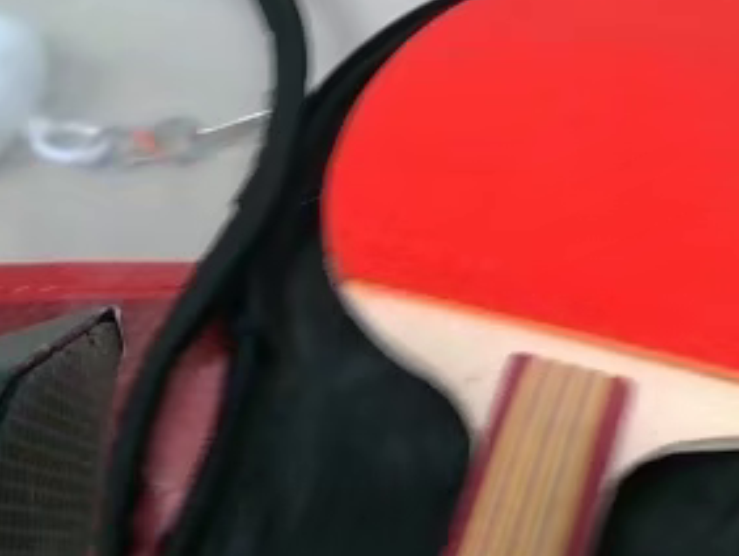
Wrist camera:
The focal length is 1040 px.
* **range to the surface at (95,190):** 11.4 in
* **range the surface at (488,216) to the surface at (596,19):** 3.5 in
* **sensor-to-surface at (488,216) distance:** 10.3 in
